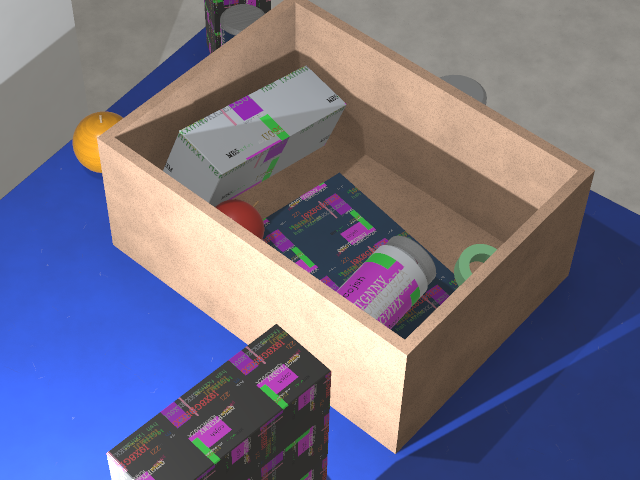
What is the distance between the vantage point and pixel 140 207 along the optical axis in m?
1.43

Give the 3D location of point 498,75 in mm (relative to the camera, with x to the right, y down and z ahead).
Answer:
(336, -310, 2625)

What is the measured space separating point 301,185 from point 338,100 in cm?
11.0

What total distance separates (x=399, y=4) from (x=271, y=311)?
1492 mm

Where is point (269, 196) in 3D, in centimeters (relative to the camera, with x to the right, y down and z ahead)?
(-5.7, -4.9, 158.0)

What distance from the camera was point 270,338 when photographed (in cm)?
105.8

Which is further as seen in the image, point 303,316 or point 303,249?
point 303,249

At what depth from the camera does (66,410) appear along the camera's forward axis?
1398mm

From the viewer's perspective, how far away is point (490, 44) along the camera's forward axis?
2679mm

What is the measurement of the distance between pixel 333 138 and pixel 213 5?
8.19 inches

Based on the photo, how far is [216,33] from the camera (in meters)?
1.65

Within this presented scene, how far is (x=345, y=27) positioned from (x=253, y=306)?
1.102 ft

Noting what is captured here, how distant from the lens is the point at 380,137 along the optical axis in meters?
1.58

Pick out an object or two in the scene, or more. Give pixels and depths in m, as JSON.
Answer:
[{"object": "box", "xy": [255, 137], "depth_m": 1.469}]

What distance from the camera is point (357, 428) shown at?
139.1 cm

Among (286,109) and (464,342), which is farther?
(286,109)

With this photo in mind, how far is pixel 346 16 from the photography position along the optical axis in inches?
107.20
